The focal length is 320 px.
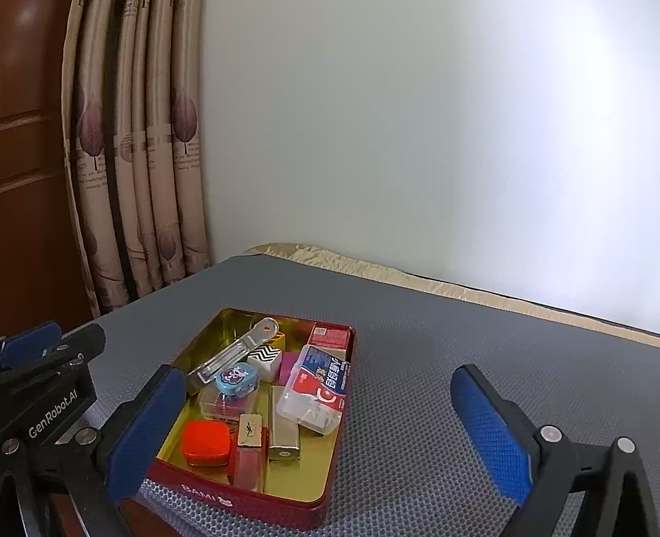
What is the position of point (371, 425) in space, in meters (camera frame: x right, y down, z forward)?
(0.043, 0.157, 0.291)

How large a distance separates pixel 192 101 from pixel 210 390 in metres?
0.832

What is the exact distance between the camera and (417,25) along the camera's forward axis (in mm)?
480

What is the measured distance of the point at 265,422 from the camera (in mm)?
288

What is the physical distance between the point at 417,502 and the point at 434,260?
1.646 ft

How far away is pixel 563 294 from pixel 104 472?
699 mm

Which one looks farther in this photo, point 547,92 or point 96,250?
point 96,250

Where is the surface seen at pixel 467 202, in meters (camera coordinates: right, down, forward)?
(0.265, -0.127, 0.565)

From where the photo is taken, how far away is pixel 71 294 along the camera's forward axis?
2.367 ft

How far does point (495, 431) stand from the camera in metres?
0.074

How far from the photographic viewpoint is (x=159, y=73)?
2.215 feet

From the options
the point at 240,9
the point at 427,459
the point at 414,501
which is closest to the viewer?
the point at 414,501

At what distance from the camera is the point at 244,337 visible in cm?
35.5

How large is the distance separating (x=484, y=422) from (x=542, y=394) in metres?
0.337

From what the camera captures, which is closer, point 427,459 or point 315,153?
point 427,459

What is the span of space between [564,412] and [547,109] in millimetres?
492

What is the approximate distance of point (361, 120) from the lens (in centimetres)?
61.4

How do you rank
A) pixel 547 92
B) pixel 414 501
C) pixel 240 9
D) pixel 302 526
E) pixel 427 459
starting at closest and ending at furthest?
pixel 302 526 < pixel 414 501 < pixel 427 459 < pixel 547 92 < pixel 240 9

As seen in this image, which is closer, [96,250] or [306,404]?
[306,404]

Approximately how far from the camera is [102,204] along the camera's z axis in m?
0.652

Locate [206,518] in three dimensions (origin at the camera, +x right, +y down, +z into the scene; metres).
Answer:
(-0.098, 0.201, 0.184)

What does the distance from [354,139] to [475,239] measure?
322 millimetres

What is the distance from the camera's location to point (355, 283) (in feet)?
1.997
